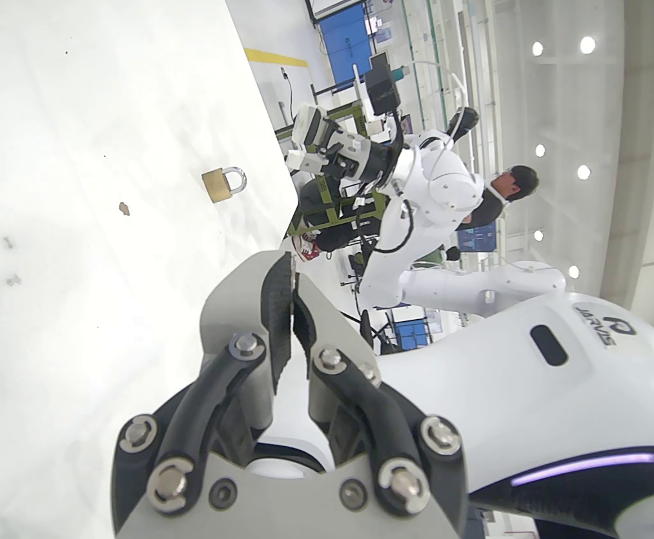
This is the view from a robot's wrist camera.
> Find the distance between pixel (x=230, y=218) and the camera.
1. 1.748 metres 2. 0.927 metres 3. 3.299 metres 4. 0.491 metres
4
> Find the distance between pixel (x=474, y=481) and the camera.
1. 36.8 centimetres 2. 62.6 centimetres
1
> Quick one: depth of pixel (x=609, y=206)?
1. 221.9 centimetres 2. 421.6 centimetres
2
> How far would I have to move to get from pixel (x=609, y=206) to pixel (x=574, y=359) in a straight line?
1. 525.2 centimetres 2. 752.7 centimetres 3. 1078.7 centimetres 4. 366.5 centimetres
1
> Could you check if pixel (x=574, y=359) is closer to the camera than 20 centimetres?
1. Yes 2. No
2
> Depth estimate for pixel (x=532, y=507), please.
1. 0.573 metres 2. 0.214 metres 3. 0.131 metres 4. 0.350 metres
4
